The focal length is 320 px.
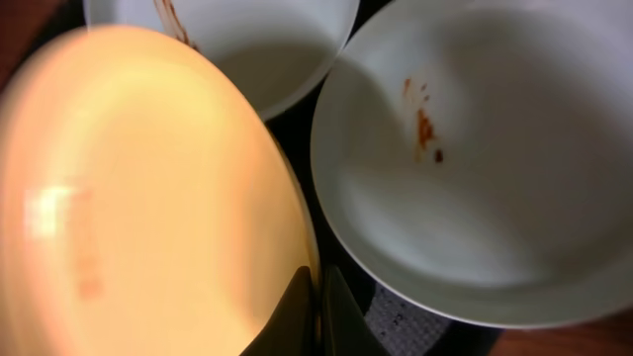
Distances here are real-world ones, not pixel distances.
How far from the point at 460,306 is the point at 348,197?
0.084 m

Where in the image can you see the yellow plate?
(148, 188)

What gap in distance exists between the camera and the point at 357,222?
193mm

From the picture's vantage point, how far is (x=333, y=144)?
199 millimetres

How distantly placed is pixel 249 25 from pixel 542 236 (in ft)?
0.737

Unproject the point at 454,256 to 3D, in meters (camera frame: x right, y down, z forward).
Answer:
(0.081, 0.046, 0.184)

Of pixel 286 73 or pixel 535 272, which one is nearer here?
pixel 535 272

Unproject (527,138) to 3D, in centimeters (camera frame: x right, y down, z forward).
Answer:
(12.6, -2.2, 18.8)

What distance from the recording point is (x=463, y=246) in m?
0.184

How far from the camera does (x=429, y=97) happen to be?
0.641 feet

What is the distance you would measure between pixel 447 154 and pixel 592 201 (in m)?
0.078

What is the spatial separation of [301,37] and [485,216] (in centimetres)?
16.0

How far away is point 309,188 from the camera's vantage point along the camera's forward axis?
0.206 meters

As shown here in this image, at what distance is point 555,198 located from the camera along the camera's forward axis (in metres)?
0.180

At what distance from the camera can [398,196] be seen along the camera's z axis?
0.195m

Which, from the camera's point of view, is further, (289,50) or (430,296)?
(289,50)

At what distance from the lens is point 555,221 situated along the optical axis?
0.177 metres
